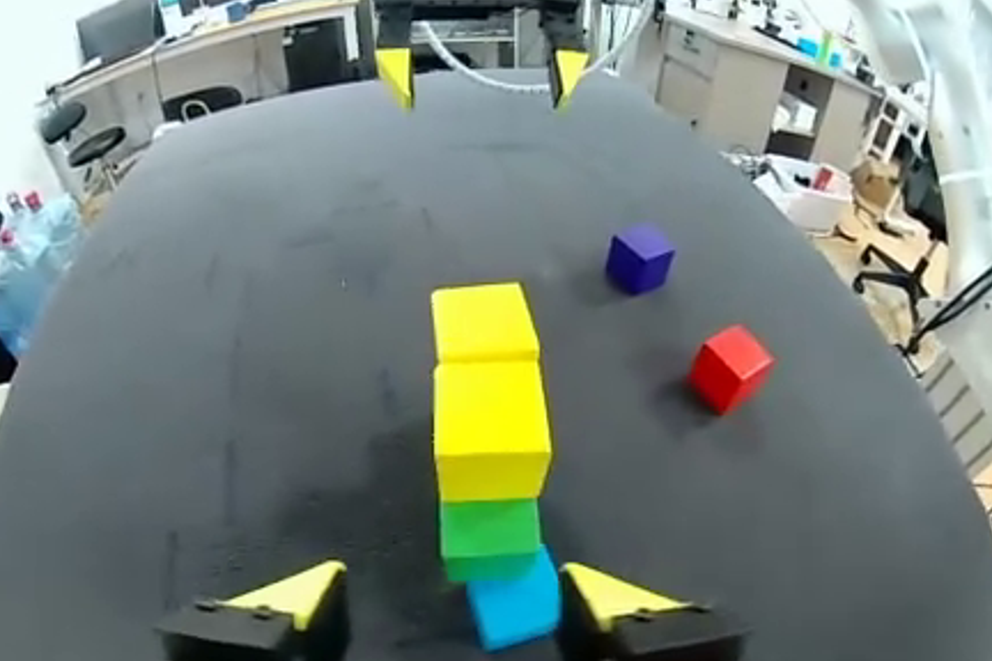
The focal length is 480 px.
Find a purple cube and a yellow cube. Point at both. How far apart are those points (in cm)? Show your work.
Purple cube: pixel (641, 253), depth ≈ 26.6 cm
Yellow cube: pixel (492, 434), depth ≈ 12.5 cm
Difference in the image plane ≈ 13.9 cm
Depth difference = 26.6 − 12.5 = 14.1 cm
Distance = √(difference in the image plane² + depth difference²) = √(13.9² + 14.1²) = 19.8 cm
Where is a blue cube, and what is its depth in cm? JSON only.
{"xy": [517, 609], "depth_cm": 15.2}
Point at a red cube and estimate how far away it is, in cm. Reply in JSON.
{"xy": [733, 366], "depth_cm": 21.3}
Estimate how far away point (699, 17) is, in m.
1.485
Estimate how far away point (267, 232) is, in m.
0.344
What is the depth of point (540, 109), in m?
0.488
